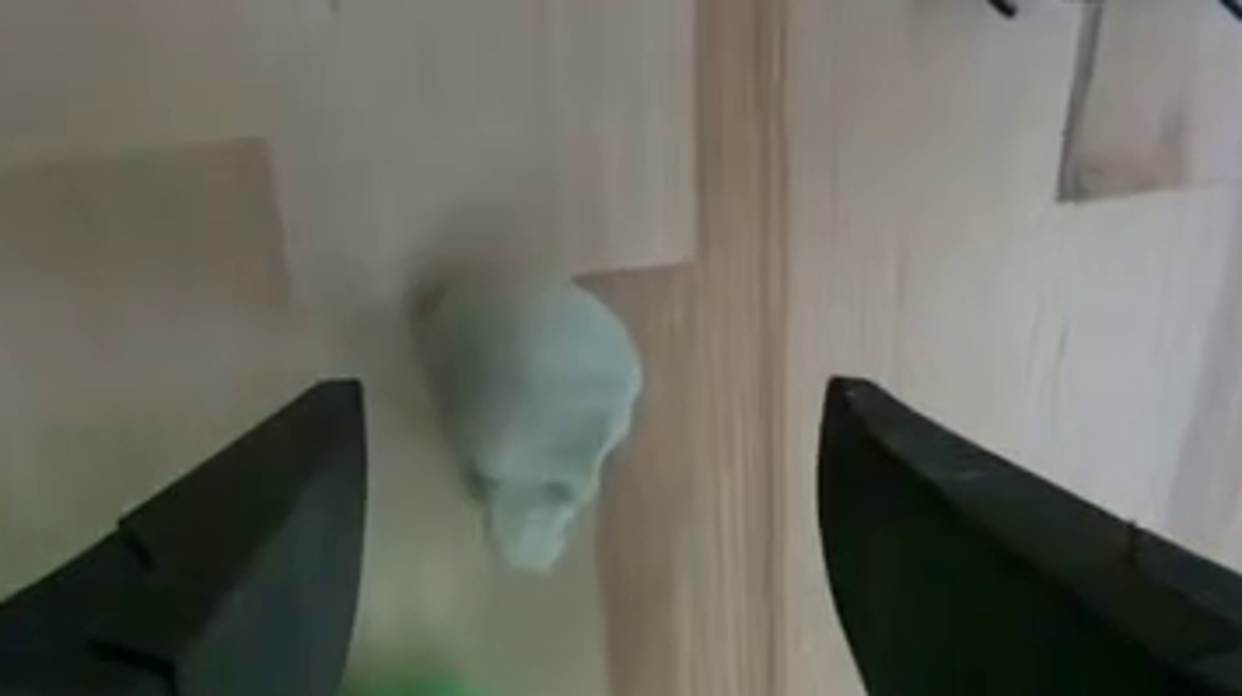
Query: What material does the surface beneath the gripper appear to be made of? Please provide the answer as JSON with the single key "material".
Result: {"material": "wood"}
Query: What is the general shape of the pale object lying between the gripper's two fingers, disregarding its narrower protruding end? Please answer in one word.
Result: Round
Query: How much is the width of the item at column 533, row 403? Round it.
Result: Somewhere near 0.02 metres.
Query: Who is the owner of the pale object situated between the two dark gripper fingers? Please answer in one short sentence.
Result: The owner of the object cannot be determined from the photo.
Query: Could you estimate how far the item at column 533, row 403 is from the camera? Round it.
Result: Somewhere near 0.12 metres.
